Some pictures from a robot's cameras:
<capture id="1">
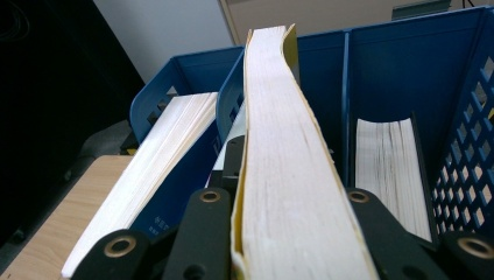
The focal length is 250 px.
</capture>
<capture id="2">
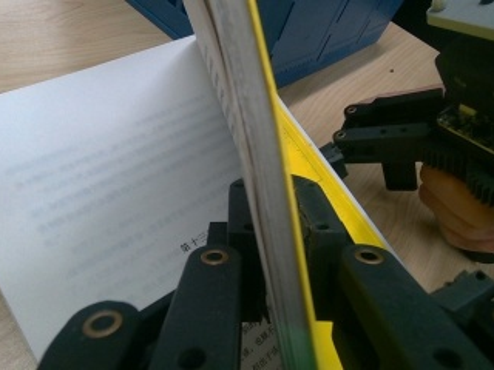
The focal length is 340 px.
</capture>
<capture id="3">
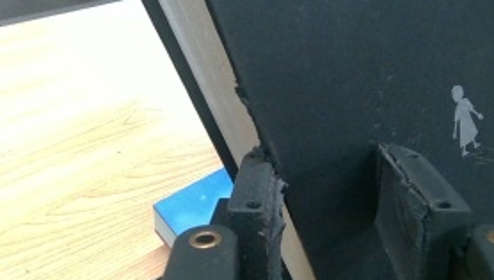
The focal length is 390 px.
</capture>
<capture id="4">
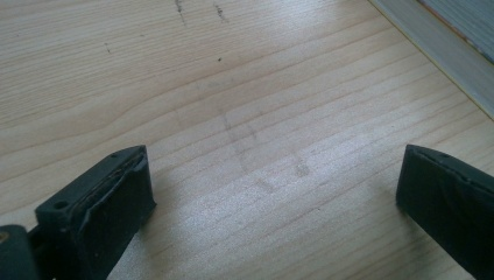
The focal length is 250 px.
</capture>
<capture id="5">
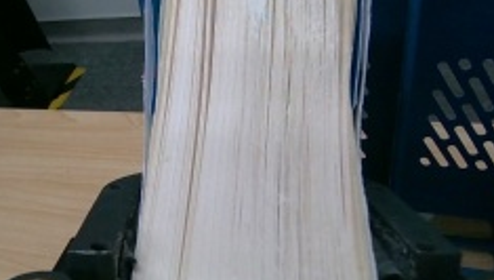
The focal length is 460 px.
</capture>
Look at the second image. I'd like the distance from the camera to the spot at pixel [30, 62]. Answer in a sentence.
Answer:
The spot at pixel [30, 62] is at a depth of 0.21 metres.
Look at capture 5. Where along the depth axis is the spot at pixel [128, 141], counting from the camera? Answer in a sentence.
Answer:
The estimated depth of the spot at pixel [128, 141] from the camera is 0.45 metres.
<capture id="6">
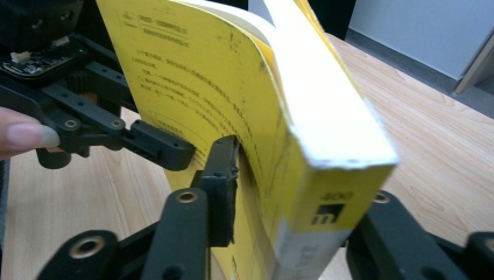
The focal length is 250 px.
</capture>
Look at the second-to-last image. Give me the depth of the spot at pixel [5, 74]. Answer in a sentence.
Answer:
Measured from the camera, the spot at pixel [5, 74] is 1.48 metres away.
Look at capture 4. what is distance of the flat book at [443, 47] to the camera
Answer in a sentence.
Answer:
The flat book at [443, 47] is at a depth of 0.12 metres.
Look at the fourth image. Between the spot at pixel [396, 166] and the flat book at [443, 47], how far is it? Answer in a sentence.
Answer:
From the flat book at [443, 47] to the spot at pixel [396, 166] it is 0.07 metres.
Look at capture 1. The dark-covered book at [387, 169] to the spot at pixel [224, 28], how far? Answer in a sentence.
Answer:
From the dark-covered book at [387, 169] to the spot at pixel [224, 28] it is 1.38 metres.
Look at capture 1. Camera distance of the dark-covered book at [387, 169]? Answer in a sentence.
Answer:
The picture puts the dark-covered book at [387, 169] at a depth of 0.17 metres.
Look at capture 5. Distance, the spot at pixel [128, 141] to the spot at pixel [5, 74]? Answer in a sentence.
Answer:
Taking depth into account, the spot at pixel [128, 141] and the spot at pixel [5, 74] are 1.25 metres apart.
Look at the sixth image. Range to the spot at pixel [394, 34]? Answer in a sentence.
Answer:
The spot at pixel [394, 34] sits 1.41 metres from the camera.
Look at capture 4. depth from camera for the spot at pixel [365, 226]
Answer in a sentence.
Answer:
The depth of the spot at pixel [365, 226] is 0.09 metres.
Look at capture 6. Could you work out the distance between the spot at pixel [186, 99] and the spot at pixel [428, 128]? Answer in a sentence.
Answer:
In the real scene, the spot at pixel [186, 99] and the spot at pixel [428, 128] are separated by 0.35 metres, point to point.
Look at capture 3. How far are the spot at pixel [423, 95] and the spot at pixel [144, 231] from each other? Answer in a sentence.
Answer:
Taking depth into account, the spot at pixel [423, 95] and the spot at pixel [144, 231] are 0.20 metres apart.
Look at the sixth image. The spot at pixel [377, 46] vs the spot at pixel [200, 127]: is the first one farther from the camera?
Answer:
Yes.
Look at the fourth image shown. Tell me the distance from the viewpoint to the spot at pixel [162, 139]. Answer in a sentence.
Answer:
The camera is separated from the spot at pixel [162, 139] by 0.11 metres.
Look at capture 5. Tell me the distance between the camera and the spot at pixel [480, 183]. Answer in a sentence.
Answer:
The spot at pixel [480, 183] is at a depth of 0.31 metres.
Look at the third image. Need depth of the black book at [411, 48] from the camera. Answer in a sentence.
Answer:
Relative to the camera, the black book at [411, 48] sits at a depth of 0.10 metres.
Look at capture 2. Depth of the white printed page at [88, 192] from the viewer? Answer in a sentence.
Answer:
The depth of the white printed page at [88, 192] is 0.14 metres.
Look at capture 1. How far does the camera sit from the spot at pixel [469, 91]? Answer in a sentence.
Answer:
The scene depth at the spot at pixel [469, 91] is 0.18 metres.
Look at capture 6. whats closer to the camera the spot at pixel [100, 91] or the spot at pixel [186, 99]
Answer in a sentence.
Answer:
Between the spot at pixel [186, 99] and the spot at pixel [100, 91], the nearer to the camera turns out to be the spot at pixel [186, 99].
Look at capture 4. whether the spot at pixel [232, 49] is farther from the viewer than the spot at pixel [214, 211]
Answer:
Yes.
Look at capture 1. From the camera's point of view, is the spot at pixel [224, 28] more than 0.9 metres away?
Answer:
Yes.
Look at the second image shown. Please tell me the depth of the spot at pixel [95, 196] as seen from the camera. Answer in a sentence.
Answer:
The spot at pixel [95, 196] sits 0.14 metres from the camera.
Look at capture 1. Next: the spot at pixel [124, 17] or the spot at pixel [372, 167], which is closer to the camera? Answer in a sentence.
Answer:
Looking at the spot at pixel [124, 17] and the spot at pixel [372, 167], the camera sits closer to the spot at pixel [372, 167].
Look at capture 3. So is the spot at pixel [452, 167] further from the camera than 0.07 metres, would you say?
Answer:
Yes.
